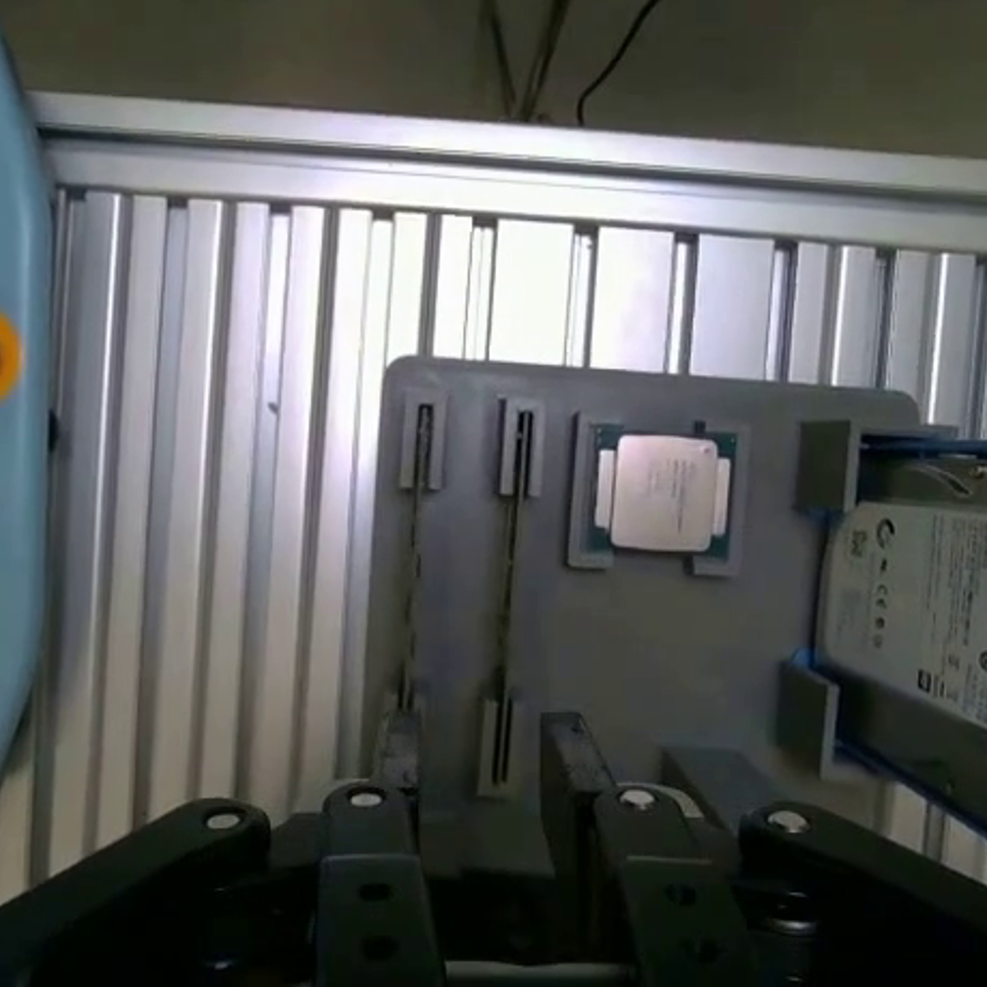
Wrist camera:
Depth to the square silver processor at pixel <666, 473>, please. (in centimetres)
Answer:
The camera is 31.1 cm from the square silver processor at pixel <666, 473>.
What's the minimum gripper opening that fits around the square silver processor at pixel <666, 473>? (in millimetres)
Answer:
It's about 38 mm across.
